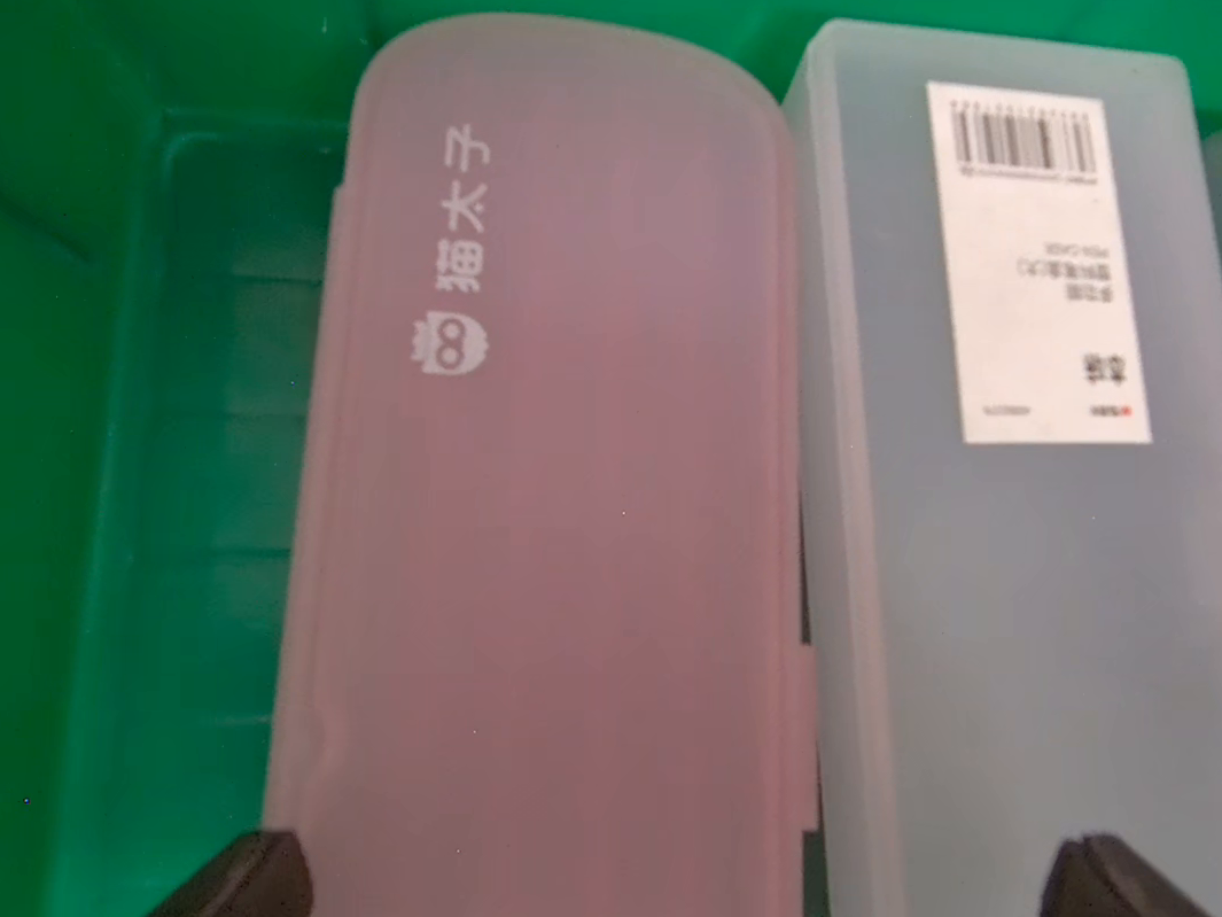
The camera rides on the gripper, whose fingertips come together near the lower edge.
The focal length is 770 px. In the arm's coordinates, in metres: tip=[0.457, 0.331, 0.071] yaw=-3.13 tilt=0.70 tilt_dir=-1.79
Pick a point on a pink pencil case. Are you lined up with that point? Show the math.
Pink pencil case: at (550, 533)
Going straight down, the gripper lands at: (701, 869)
Offset right in the picture ≈ -0.023 m
Offset up in the picture ≈ 0.041 m
Picture right, in the arm's axes = (cos(yaw), sin(yaw)) = (cos(-3.13), sin(-3.13)) = (-1.000, -0.012)
Picture up, in the arm's axes = (-sin(yaw), cos(yaw)) = (0.012, -1.000)
Move = offset right * picture right + offset up * picture up = -0.023 * (-1.000, -0.012) + 0.041 * (0.012, -1.000) = (0.023, -0.041) m
New position = tip + move = (0.457, 0.331) + (0.023, -0.041) = (0.480, 0.290) m
Distance to move = sqrt(0.023^2 + (-0.041)^2) = 0.047 m
Lined up (within 0.02 m)? 0.047 >= 0.02, so no
